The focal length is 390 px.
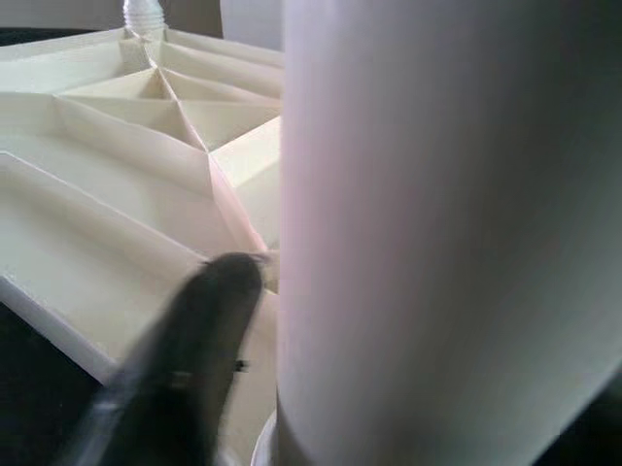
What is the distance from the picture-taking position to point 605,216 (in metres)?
0.047

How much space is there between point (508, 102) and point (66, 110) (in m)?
0.292

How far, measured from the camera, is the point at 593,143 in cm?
4.2

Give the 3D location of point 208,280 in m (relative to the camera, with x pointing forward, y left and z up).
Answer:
(0.078, 0.020, -0.010)

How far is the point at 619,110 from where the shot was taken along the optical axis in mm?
50

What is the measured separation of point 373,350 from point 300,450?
0.027 m

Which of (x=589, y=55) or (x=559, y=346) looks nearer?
(x=589, y=55)

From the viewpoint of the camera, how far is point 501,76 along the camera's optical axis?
4.1 centimetres

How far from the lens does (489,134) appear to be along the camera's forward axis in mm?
43

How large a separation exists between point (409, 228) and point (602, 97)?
2.4 centimetres

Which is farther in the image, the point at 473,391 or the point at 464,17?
the point at 473,391

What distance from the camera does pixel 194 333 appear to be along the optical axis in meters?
0.063

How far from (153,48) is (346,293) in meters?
0.401

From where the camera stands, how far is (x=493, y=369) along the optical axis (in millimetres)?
60

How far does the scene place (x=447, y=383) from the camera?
0.063 m

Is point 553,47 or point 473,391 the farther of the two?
point 473,391

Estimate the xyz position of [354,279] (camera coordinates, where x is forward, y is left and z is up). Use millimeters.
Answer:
(60, -7, -8)

